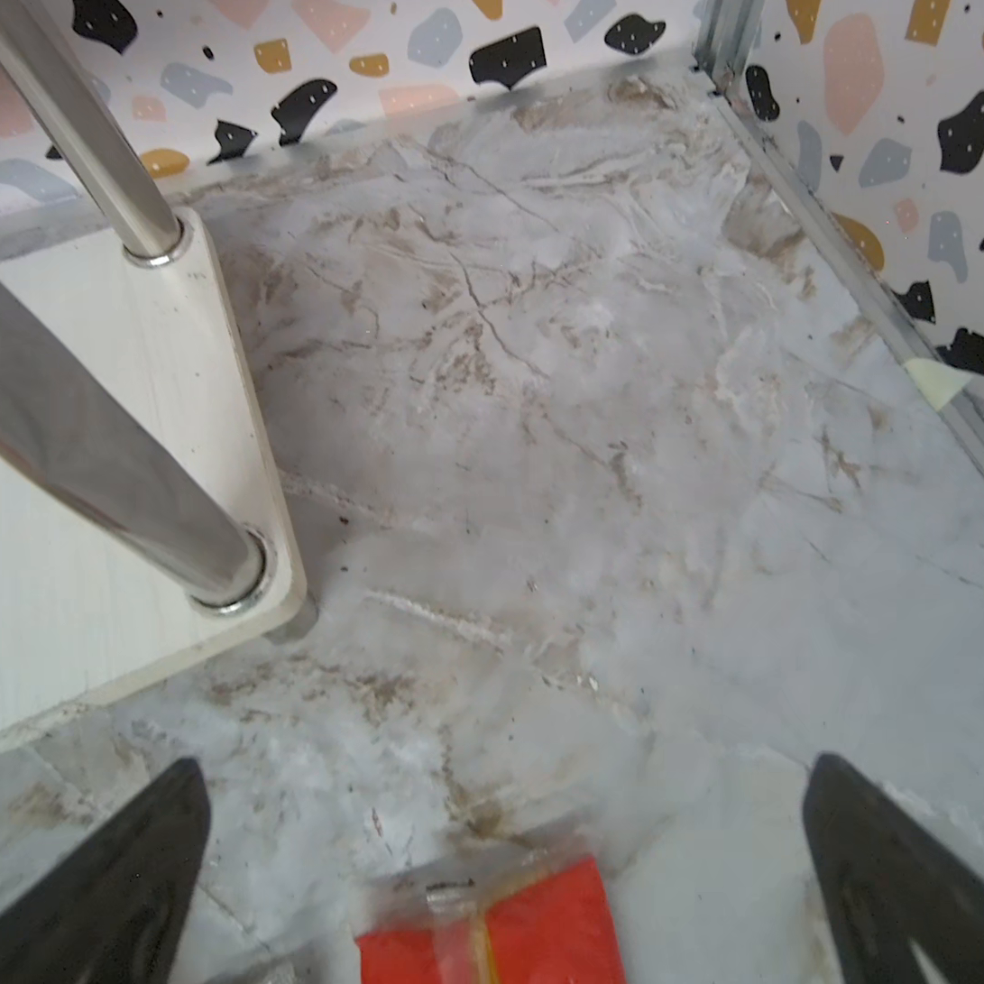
Reaching the red-orange bag at (499,937) means the fingers travel 0.4cm left, 13.6cm down and 4.8cm forward.
